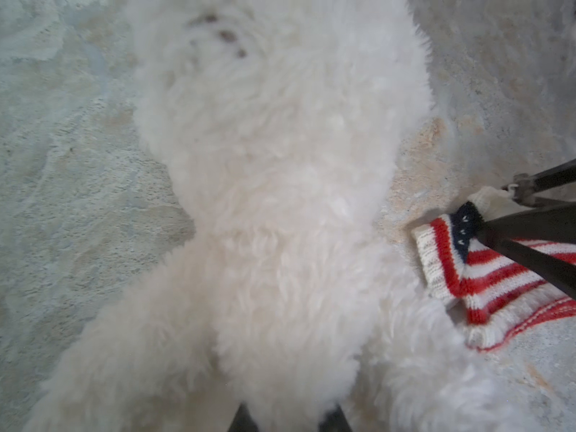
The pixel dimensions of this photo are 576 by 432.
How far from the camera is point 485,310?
0.158 m

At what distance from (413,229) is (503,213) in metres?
0.054

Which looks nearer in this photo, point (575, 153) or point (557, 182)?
point (557, 182)

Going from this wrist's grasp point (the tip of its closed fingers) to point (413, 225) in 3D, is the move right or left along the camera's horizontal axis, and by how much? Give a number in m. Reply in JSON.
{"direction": "right", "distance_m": 0.090}

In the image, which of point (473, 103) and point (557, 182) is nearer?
point (557, 182)

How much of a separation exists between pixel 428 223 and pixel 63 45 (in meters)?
0.262

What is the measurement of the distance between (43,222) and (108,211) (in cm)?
3.6

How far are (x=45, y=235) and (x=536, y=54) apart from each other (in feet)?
1.238

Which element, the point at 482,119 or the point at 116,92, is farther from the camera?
the point at 482,119

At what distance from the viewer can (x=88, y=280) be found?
0.468 feet

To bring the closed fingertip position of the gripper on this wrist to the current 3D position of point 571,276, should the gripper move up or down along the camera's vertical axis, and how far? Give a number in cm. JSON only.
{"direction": "up", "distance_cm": 2.7}

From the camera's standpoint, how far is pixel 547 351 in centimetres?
17.3

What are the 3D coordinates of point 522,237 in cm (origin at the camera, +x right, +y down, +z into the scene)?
(12.9, 1.1, 13.2)

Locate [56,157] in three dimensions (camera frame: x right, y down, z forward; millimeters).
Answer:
(-142, -34, 150)

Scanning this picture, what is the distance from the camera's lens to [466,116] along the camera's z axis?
7.46 inches

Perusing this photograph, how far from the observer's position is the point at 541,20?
21.0 cm

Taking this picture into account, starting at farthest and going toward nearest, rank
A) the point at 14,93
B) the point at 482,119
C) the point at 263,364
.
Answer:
1. the point at 482,119
2. the point at 14,93
3. the point at 263,364

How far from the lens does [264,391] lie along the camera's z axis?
0.199ft

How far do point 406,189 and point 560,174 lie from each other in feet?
0.268

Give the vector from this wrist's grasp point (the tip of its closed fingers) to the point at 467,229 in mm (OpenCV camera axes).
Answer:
(119, -47, 68)

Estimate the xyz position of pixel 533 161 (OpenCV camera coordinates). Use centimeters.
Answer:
(19.3, -3.9, 19.2)

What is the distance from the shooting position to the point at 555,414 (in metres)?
0.168

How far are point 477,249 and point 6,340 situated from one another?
29.0cm

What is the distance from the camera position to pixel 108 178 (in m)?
0.152

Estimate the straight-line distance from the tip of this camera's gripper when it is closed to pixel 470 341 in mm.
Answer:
149

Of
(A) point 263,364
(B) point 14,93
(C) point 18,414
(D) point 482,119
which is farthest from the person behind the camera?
(D) point 482,119

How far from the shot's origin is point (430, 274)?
156 mm
